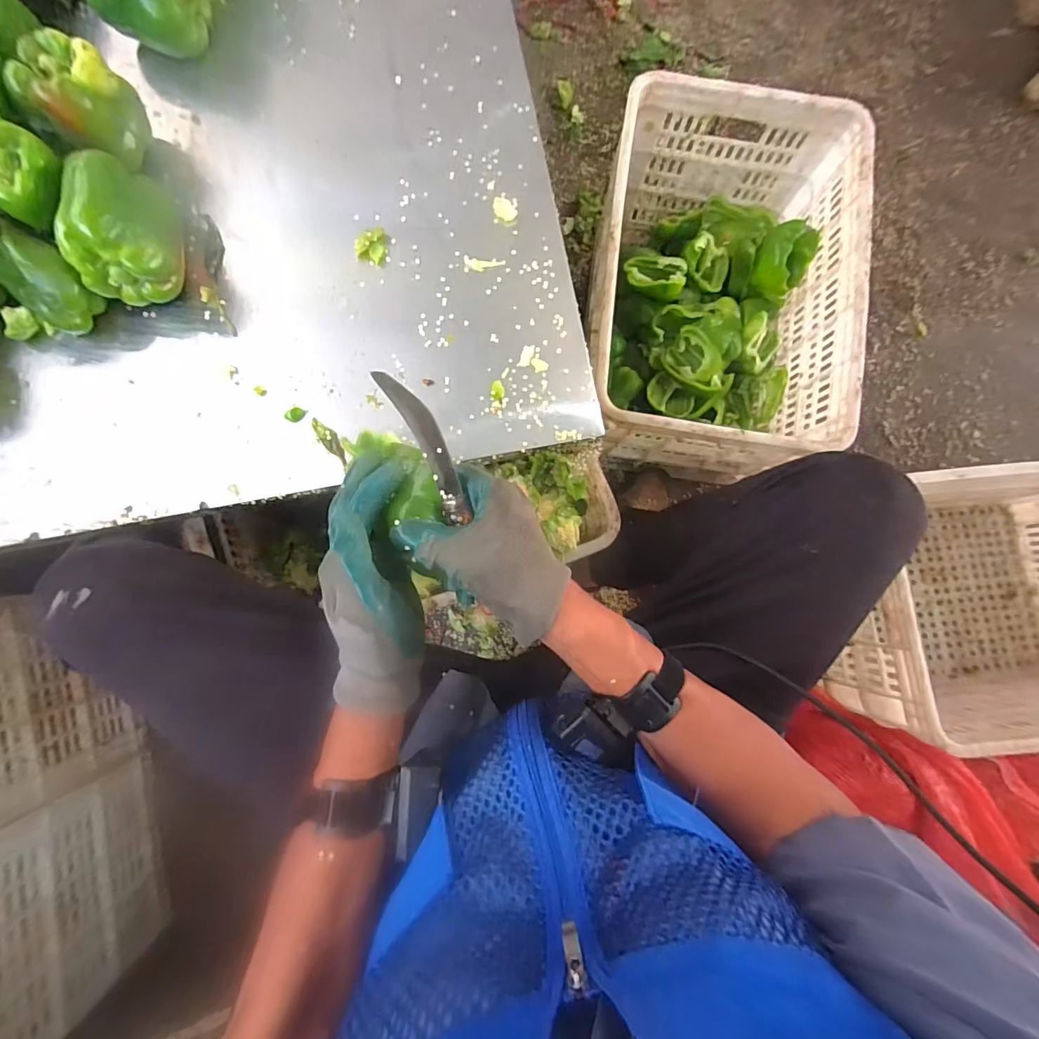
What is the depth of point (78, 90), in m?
0.435
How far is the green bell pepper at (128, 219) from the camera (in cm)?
46.4
